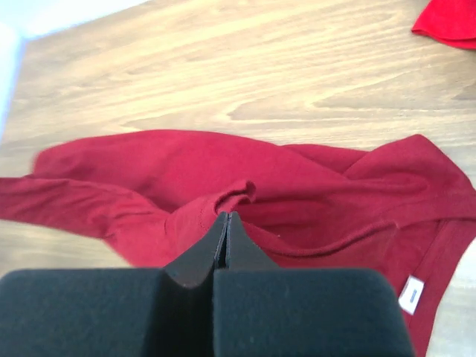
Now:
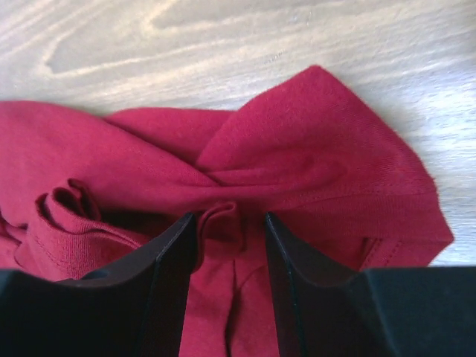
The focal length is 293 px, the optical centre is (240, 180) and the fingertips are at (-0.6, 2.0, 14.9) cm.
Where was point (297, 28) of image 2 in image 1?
[402, 118]
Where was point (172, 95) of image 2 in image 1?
[320, 141]
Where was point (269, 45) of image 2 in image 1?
[385, 124]
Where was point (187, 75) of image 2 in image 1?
[332, 132]
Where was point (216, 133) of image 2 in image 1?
[357, 161]
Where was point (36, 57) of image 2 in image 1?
[219, 109]
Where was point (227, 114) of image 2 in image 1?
[365, 152]
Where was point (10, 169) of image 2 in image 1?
[200, 168]
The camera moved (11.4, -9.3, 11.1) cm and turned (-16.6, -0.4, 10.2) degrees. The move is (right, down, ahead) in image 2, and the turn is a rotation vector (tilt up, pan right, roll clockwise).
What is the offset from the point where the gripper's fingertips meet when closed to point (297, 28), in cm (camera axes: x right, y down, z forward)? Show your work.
Same point in image 1: (402, 118)
Lens distortion: small
Corrected for the turn = (402, 118) rotated by (16.6, 0.4, -10.2) degrees = (403, -13)
Shift in x = 403 − 297 = 106 px
Pixels from centre = 403 − 240 = 163 px
Depth = (focal length × move right − pixels from centre × move ahead) / shift = (293 × 11.4 − 163 × 11.1) / 106 = (3340.2 − 1809.3) / 106 = 1530.9 / 106 = 14.4 cm
Right of the camera = (x − centre x) × depth / focal length = (297 − 240) × 14.4 / 293 = 2.8 cm
Down from the camera = (y − centre y) × depth / focal length = (28 − 180) × 14.4 / 293 = -7.5 cm
From the fingertips = (right, down, depth) − fingertips = (2.8, -7.5, 14.4) − (-0.6, 2.0, 14.9) = (3.4, -9.5, -0.5) cm
Between the fingers? no
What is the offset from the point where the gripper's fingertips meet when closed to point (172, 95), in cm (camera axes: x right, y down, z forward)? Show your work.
Same point in image 1: (320, 141)
Lens distortion: small
Corrected for the turn = (320, 141) rotated by (16.6, 0.4, -10.2) degrees = (313, 33)
Shift in x = 313 − 172 = 141 px
Pixels from centre = 313 − 240 = 73 px
Depth = (focal length × move right − pixels from centre × move ahead) / shift = (293 × 11.4 − 73 × 11.1) / 141 = (3340.2 − 810.3) / 141 = 2529.9 / 141 = 17.9 cm
Right of the camera = (x − centre x) × depth / focal length = (172 − 240) × 17.9 / 293 = -4.2 cm
Down from the camera = (y − centre y) × depth / focal length = (95 − 180) × 17.9 / 293 = -5.2 cm
From the fingertips = (right, down, depth) − fingertips = (-4.2, -5.2, 17.9) − (-0.6, 2.0, 14.9) = (-3.6, -7.2, 3.0) cm
Between the fingers? no
